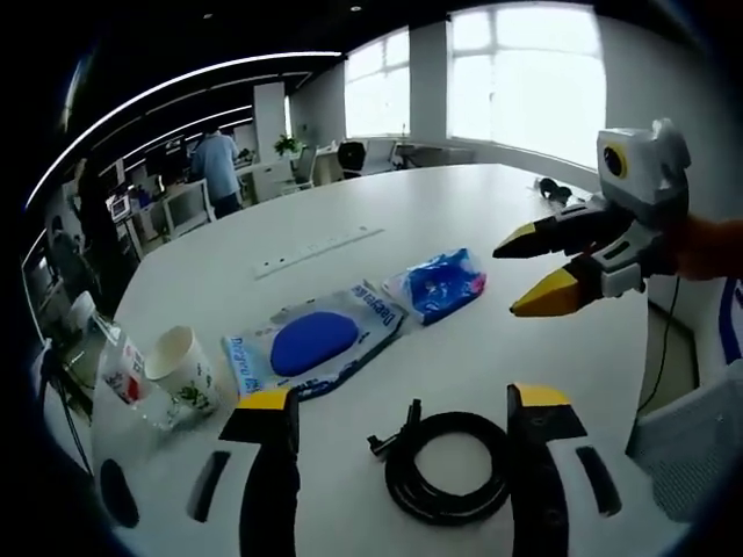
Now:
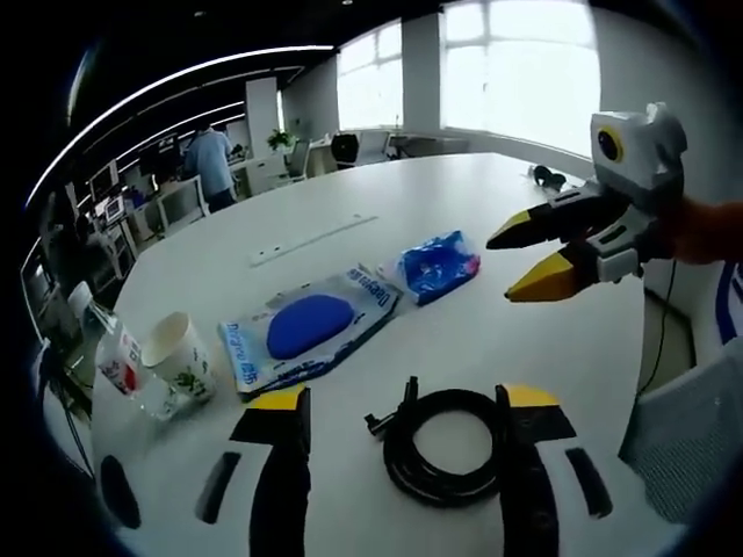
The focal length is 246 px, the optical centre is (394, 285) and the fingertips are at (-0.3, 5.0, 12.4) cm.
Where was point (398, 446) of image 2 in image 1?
[400, 468]
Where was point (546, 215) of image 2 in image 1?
[551, 228]
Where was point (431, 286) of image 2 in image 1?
[436, 305]
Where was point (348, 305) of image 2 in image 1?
[353, 323]
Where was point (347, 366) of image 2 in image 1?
[351, 385]
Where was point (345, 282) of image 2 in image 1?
[350, 299]
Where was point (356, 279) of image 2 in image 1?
[361, 296]
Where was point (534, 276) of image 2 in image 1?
[539, 291]
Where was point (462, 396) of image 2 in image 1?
[463, 418]
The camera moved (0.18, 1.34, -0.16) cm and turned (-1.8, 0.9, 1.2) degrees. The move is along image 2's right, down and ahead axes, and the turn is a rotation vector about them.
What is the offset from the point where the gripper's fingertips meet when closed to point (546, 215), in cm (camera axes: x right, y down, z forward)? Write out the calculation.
Match in image 1: (551, 228)
Lens distortion: too large to triangulate
Estimated depth ≈ 16.8 cm
Right of the camera ≈ 12.4 cm
Down from the camera ≈ -5.8 cm
From the fingertips = (right, down, depth) − fingertips = (12.4, -5.8, 16.8) − (-0.3, 5.0, 12.4) = (12.7, -10.8, 4.4) cm
If I closed now, would that point be between the fingertips? no
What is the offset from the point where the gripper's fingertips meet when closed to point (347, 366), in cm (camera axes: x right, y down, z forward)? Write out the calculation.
Match in image 1: (351, 385)
Lens distortion: too large to triangulate
Estimated depth ≈ 23.7 cm
Right of the camera ≈ -4.7 cm
Down from the camera ≈ 8.1 cm
From the fingertips = (right, down, depth) − fingertips = (-4.7, 8.1, 23.7) − (-0.3, 5.0, 12.4) = (-4.4, 3.1, 11.3) cm
If I closed now, would that point be between the fingertips? no
